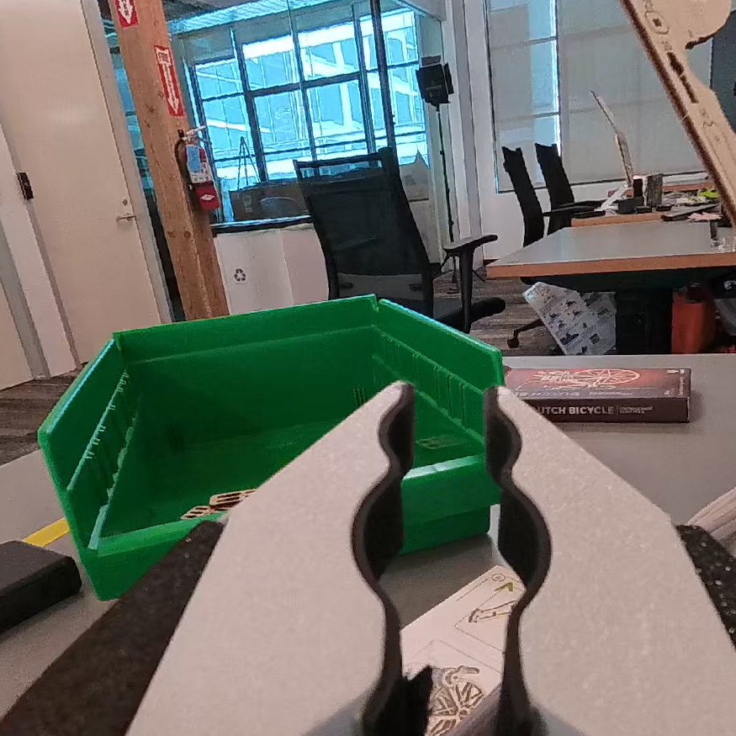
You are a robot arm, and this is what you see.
What's the range from the camera to the green plastic bin at x=255, y=422?
A) 14.7 centimeters
B) 59.0 centimeters
C) 29.5 centimeters
=> B)
please estimate depth for the spot at pixel x=303, y=696
A) 6.8 centimeters
B) 4.8 centimeters
=> A)
For this image, determine the depth of the spot at pixel x=611, y=441.
A) 169.9 centimeters
B) 46.8 centimeters
C) 24.6 centimeters
D) 89.2 centimeters
=> B)
Work out how far the spot at pixel x=549, y=297 is from the green plastic bin at x=255, y=422.
A) 253.3 centimeters
B) 117.5 centimeters
=> A)
Guess how far the spot at pixel x=77, y=312 is from the lens.
A) 486.8 centimeters
B) 270.5 centimeters
=> A)
how far away is the spot at pixel x=188, y=193 from the camera in this shot
A) 634.2 centimeters
B) 228.0 centimeters
C) 380.2 centimeters
D) 136.7 centimeters
=> C)
Tell me the distance between the camera and the spot at pixel x=605, y=359.
A) 32.6 centimeters
B) 69.0 centimeters
C) 146.1 centimeters
D) 15.4 centimeters
=> B)
